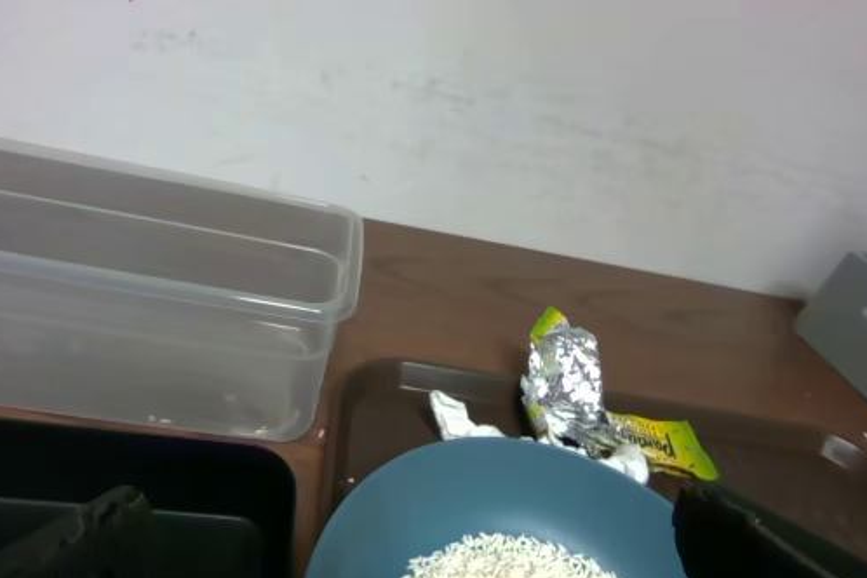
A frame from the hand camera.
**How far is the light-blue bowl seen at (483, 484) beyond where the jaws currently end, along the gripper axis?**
150 mm

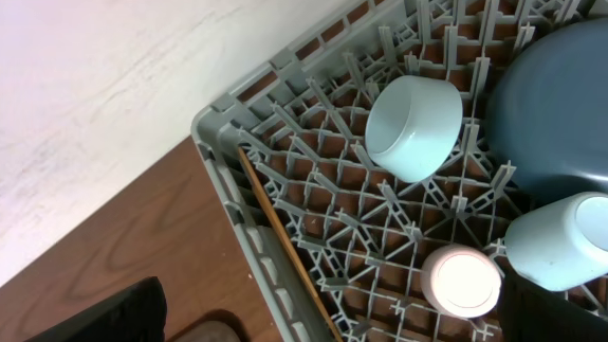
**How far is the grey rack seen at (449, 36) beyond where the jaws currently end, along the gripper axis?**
341 mm

